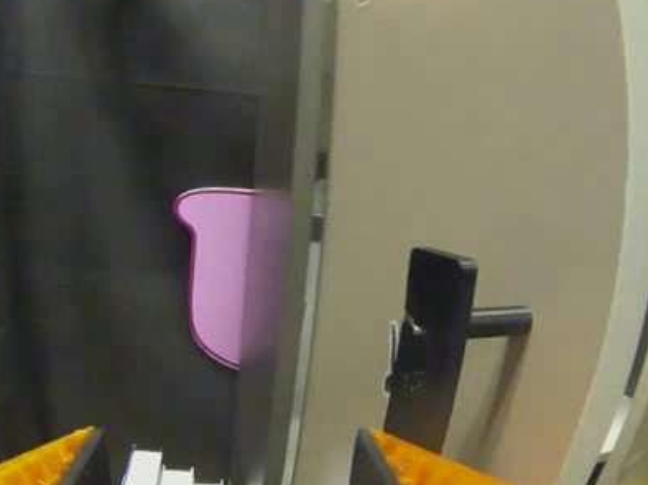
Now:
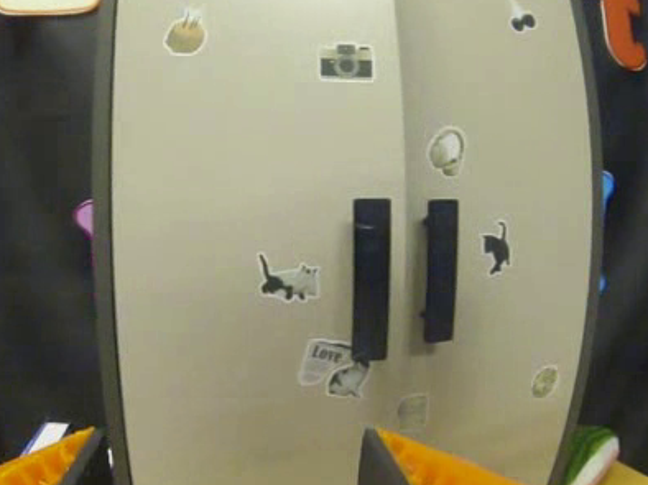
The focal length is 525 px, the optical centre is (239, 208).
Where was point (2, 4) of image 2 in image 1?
out of view
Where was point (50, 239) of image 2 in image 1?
[139, 231]
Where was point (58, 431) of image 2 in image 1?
[149, 463]
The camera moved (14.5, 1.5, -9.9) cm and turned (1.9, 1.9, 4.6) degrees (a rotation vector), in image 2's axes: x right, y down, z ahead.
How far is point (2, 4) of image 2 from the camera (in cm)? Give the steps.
Same point in image 1: out of view, so can't triangulate
Depth by eye ≈ 71.9 cm
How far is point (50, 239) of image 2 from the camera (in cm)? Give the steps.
Same point in image 1: (139, 231)
Lens distortion: too large to triangulate
Depth by eye ≈ 77.4 cm
